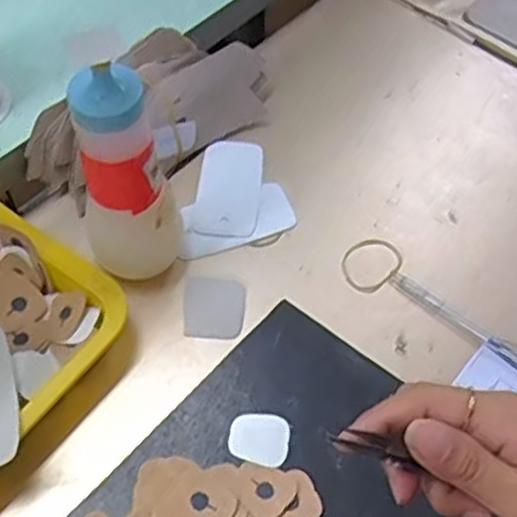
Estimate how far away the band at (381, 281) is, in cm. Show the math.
Endpoints: (347, 283), (394, 245)
True size ≈ 4.8 cm
Size in pixels = √((394 − 347)² + (283 − 245)²) = 60 px
Focal length ≈ 710 px
Depth = focal length × true size / size in pixels = 710 × 4.8 / 60 = 56.8 cm
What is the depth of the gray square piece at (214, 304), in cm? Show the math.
Endpoints: (182, 307), (245, 307)
True size ≈ 4.8 cm
Size in pixels = 245 − 182 = 63 px
Depth = focal length × true size / size in pixels = 710 × 4.8 / 63 = 54.1 cm
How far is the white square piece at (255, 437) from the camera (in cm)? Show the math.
Endpoints: (227, 440), (290, 440)
True size ≈ 4.1 cm
Size in pixels = 290 − 227 = 63 px
Depth = focal length × true size / size in pixels = 710 × 4.1 / 63 = 46.2 cm
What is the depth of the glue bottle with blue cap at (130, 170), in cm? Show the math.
Endpoints: (89, 66), (147, 278)
True size ≈ 15.1 cm
Size in pixels = √((147 − 89)² + (278 − 66)²) = 220 px
Depth = focal length × true size / size in pixels = 710 × 15.1 / 220 = 48.7 cm
